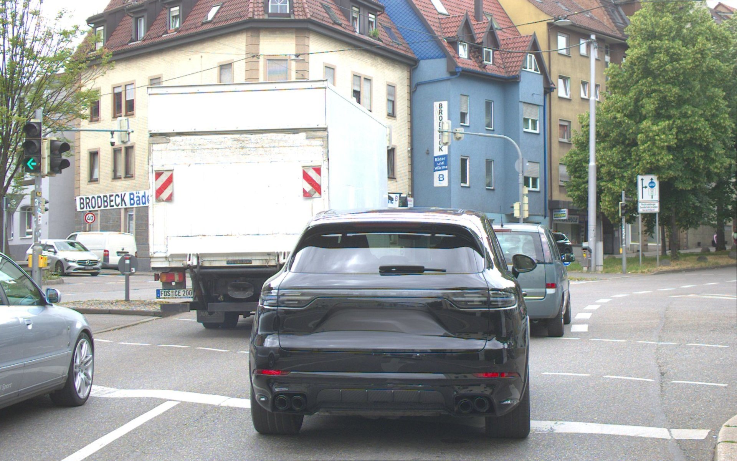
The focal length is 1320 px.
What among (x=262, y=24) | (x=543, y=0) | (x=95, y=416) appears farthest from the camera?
(x=543, y=0)

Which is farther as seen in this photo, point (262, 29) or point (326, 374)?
point (262, 29)

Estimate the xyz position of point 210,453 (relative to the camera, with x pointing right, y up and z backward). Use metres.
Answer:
(-1.06, -1.53, -8.93)

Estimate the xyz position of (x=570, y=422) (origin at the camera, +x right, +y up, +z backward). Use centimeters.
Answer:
(160, -153, -1031)

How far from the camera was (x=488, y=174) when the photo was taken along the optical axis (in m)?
71.6

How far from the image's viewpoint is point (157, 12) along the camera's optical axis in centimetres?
6705

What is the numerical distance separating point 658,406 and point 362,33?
53.6m

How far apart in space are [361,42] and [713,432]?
182ft

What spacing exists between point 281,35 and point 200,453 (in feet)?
172

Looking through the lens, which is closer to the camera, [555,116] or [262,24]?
[262,24]

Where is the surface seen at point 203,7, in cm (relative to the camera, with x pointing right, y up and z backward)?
(-798, 1065, -6467)

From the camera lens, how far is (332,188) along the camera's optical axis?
17.6 m

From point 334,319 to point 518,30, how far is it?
71196 mm

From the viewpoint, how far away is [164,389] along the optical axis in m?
12.3

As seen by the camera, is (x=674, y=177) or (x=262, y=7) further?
(x=262, y=7)

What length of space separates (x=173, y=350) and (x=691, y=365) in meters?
6.29

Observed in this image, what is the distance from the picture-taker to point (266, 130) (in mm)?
17758

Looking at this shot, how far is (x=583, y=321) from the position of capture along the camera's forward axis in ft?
71.6

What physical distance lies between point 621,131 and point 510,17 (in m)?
22.3

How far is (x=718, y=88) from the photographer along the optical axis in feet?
191

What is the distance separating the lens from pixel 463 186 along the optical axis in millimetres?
69602

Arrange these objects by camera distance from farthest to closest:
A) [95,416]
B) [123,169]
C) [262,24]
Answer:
[123,169]
[262,24]
[95,416]

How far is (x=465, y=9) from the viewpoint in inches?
2929
